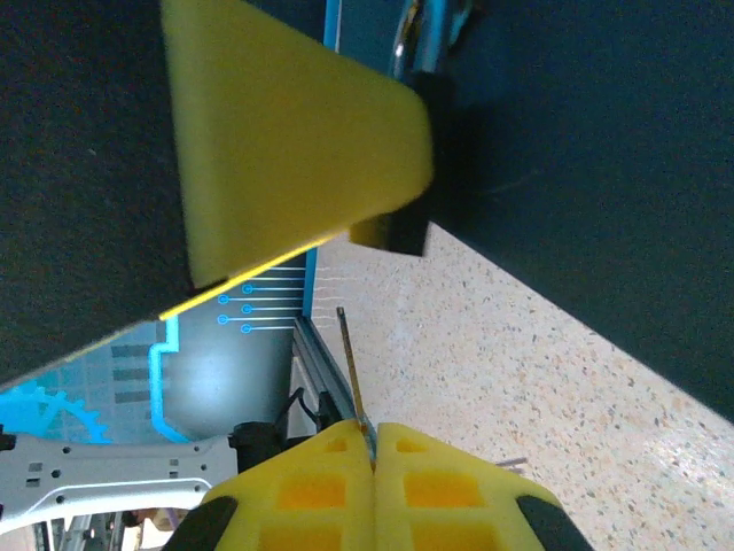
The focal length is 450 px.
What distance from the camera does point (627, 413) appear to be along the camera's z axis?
0.188m

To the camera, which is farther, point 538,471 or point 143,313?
point 538,471

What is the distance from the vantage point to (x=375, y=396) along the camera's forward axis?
45.3 cm

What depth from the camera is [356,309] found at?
0.510 m

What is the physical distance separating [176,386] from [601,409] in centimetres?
73.3

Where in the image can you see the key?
(350, 367)

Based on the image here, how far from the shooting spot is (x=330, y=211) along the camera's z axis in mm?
60

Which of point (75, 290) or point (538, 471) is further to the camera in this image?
point (538, 471)

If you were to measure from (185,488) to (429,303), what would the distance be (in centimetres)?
27.8

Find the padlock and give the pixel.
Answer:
(396, 230)

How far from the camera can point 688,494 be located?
0.165 meters

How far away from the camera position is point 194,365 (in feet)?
2.534

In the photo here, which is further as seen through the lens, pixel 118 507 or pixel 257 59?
pixel 118 507

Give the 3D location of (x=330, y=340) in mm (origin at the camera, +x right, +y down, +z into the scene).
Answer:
(-51, 81, 606)

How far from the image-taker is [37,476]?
0.325 m

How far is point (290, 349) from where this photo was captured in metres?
0.827

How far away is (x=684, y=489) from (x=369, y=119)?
0.610 ft

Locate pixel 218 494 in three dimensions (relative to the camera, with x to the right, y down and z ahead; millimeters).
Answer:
(-22, 31, 65)
